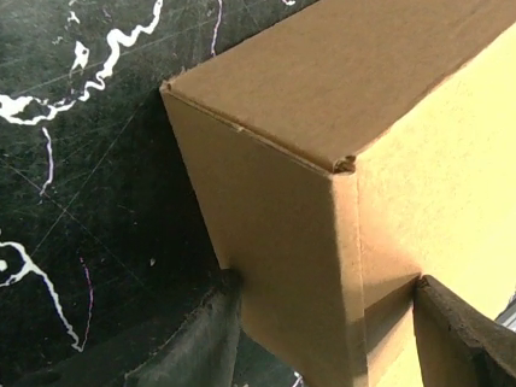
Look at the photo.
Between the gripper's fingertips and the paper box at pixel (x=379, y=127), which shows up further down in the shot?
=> the gripper's fingertips
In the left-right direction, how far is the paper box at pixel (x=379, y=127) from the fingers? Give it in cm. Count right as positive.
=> 1.1
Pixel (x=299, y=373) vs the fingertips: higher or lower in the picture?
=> lower
